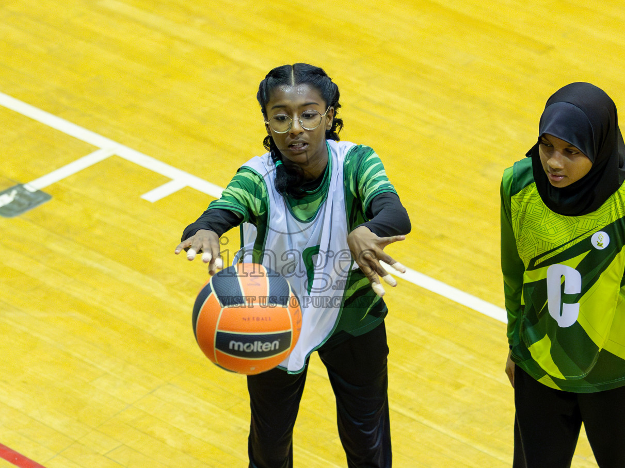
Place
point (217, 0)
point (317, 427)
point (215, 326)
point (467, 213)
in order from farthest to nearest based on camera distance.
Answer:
point (217, 0) → point (467, 213) → point (317, 427) → point (215, 326)

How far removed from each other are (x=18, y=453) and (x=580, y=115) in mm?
5145

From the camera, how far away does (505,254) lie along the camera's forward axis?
9225 millimetres

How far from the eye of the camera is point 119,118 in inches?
743

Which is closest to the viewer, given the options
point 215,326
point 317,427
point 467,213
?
point 215,326

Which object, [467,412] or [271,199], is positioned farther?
[467,412]

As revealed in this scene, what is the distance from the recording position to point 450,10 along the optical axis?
73.1 feet

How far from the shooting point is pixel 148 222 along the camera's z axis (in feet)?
53.5

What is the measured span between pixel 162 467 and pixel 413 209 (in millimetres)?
5042

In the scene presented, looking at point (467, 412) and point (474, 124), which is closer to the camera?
point (467, 412)

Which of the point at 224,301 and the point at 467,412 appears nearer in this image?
the point at 224,301

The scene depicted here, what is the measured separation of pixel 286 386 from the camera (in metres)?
9.52

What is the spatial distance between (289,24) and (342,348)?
495 inches

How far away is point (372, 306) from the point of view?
952 cm

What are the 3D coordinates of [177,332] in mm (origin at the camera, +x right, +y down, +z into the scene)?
(-861, 626, 14308)

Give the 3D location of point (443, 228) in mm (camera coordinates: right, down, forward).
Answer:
(945, -39, 16225)

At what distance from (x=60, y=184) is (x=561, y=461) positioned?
863 cm

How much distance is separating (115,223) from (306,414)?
3.81 m

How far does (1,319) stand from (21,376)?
1.03 metres

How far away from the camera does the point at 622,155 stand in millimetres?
8484

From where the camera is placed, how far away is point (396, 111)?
19159 mm

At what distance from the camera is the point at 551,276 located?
28.7 feet

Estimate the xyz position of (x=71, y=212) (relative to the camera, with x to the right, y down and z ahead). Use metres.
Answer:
(-1.77, -0.16, 16.58)
